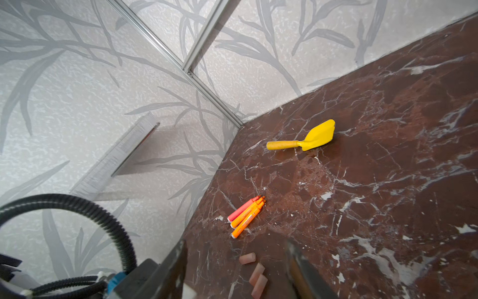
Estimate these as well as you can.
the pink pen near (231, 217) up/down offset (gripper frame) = down by 290 mm
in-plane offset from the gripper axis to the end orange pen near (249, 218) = right by 47 mm / down by 250 mm
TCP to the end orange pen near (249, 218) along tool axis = 249 mm
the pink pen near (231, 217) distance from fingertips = 410 mm
